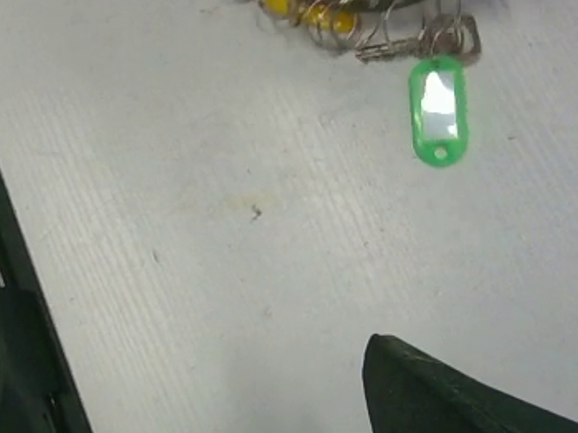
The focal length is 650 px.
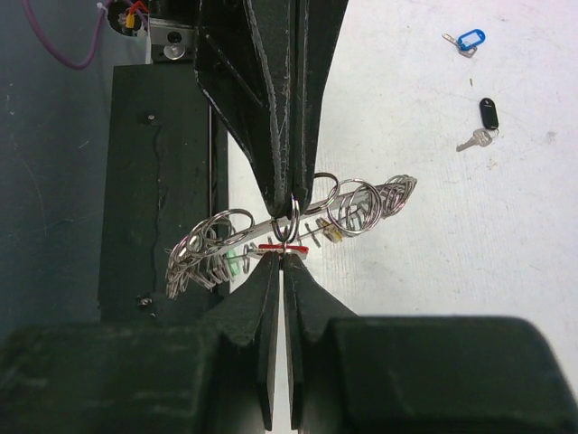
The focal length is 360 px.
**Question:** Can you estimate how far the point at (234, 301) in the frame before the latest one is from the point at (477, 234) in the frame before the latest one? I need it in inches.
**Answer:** I get 4.2 inches.

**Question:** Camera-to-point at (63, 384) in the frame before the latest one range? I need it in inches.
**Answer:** 11.3 inches or so.

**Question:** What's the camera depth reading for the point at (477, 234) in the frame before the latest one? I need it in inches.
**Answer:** Estimated at 11.5 inches.

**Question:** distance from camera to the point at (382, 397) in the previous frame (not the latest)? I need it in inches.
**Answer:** Close to 5.4 inches.

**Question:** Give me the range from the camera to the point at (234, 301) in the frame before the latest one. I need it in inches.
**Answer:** Roughly 11.3 inches from the viewpoint.

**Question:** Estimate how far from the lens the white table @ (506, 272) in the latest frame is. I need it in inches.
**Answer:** 17.0 inches.

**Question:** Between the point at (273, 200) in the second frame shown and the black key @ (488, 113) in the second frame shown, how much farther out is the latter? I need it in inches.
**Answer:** The gap is 13.9 inches.

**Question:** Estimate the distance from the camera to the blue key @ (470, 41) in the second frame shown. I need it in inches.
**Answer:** Maybe 20.0 inches.

